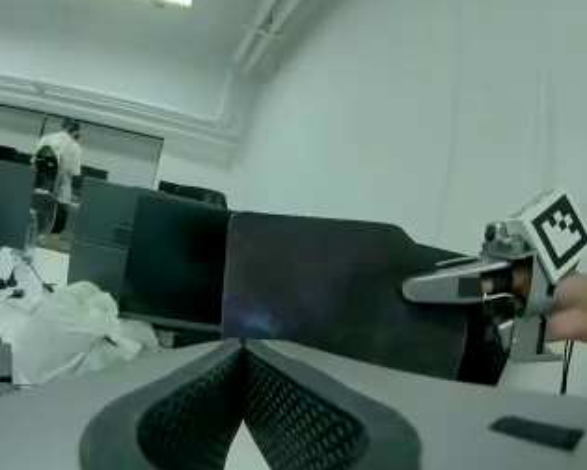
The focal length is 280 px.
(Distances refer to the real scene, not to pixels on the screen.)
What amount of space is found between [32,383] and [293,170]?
186.8cm

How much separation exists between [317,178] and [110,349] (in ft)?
4.704

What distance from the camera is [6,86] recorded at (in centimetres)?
205.7

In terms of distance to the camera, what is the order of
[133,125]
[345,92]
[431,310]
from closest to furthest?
[431,310] < [345,92] < [133,125]

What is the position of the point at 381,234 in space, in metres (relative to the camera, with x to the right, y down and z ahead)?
(0.091, 0.000, 0.295)

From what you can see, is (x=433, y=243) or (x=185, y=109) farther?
(x=185, y=109)

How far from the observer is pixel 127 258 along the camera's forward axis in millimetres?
616

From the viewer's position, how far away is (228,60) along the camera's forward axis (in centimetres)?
301.8

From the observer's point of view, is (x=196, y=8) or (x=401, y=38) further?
(x=196, y=8)

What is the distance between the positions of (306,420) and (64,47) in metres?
4.087

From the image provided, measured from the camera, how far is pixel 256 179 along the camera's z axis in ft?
8.898

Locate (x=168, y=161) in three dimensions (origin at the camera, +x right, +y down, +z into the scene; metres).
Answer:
(-1.608, -0.950, 3.315)

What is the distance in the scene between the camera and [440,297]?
0.263 metres

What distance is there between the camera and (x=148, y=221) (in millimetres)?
628

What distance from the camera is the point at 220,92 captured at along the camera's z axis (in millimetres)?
3071

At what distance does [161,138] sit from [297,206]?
254.1cm

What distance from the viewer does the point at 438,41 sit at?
0.943 meters

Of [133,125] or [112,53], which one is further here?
[133,125]

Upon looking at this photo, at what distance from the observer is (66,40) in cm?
218.1

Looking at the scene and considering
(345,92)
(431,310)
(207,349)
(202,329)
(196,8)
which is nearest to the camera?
(207,349)

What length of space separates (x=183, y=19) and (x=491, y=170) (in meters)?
3.417

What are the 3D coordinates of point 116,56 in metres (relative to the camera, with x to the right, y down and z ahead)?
(-2.028, -2.095, 2.484)

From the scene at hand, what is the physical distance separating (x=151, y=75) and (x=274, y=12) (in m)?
1.666
